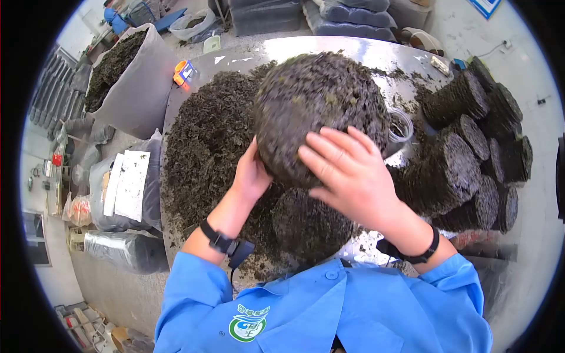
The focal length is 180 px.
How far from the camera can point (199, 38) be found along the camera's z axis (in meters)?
1.500

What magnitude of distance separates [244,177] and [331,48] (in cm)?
83.2

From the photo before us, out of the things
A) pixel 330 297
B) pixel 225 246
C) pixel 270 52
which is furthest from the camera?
pixel 270 52

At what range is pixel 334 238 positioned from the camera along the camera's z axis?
44.0 centimetres

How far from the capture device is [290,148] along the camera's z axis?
22.8 cm

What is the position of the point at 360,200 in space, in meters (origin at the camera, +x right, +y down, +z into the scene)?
(0.077, 0.027, 0.200)

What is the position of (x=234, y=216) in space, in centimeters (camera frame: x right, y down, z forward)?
(-11.2, 7.3, 31.7)

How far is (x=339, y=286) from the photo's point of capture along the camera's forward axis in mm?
231

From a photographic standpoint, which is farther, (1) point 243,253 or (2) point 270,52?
(2) point 270,52

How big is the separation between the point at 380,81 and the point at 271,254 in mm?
906

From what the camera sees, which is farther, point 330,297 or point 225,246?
point 225,246

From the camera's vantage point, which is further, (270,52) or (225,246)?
(270,52)

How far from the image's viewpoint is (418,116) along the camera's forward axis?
2.267 feet

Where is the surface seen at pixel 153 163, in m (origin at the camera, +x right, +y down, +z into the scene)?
(-0.655, -0.062, 0.646)

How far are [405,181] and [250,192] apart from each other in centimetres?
53.8

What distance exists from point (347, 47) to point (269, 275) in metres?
1.131

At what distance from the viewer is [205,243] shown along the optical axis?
284 mm

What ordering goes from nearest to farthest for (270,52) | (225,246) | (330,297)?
(330,297)
(225,246)
(270,52)

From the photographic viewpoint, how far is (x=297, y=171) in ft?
0.750

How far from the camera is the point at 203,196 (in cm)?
62.3

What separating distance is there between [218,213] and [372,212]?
0.261 metres

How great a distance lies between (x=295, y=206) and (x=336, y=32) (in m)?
1.477

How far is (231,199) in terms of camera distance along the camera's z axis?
1.046 feet
